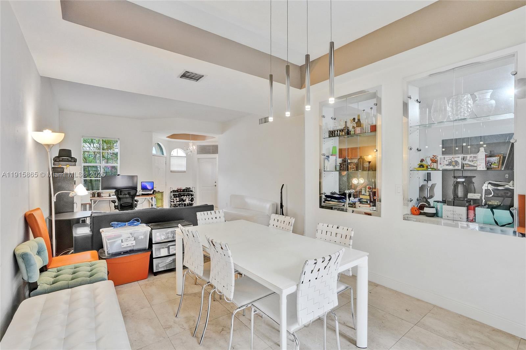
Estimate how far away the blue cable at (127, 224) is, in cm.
326.2
